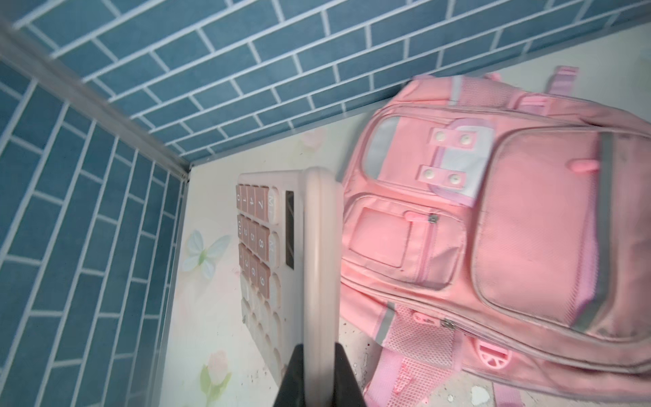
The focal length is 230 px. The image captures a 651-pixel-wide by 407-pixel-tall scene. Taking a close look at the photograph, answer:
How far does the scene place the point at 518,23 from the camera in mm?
379

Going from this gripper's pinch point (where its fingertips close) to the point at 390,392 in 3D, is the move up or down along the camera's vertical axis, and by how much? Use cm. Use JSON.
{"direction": "down", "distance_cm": 14.1}

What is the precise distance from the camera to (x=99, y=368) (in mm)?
384

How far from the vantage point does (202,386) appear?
37.6 cm

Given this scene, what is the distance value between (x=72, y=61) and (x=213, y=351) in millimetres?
503

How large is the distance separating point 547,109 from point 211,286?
58.9 cm

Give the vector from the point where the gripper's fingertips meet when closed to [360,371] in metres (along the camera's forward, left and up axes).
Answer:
(0.225, -0.062, -0.144)

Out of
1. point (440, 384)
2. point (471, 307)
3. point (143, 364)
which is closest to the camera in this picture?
point (471, 307)

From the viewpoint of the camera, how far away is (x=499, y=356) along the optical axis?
0.247 meters

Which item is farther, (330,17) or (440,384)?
(330,17)

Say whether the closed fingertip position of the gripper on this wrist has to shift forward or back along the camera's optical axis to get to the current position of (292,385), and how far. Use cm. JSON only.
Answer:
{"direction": "back", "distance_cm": 2.4}

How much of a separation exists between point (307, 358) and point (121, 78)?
0.550 metres

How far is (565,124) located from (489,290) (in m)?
0.232

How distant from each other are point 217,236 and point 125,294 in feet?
0.652

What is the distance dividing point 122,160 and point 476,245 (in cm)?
65.8

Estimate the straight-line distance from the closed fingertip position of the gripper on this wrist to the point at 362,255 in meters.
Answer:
0.240

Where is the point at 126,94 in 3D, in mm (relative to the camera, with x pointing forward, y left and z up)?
(428, 357, 225)

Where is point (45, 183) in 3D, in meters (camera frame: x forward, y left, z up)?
(0.363, 0.432, 0.060)

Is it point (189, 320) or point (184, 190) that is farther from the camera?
point (184, 190)

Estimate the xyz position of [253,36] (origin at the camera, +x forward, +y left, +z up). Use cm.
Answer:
(36.2, 10.0, 27.5)

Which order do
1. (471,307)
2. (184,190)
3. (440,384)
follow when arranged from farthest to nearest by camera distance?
(184,190) > (440,384) > (471,307)

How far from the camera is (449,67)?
1.425 ft

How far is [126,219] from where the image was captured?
471mm

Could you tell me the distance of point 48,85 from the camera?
1.250 feet

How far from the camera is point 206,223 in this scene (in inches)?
19.31

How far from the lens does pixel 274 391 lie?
341mm
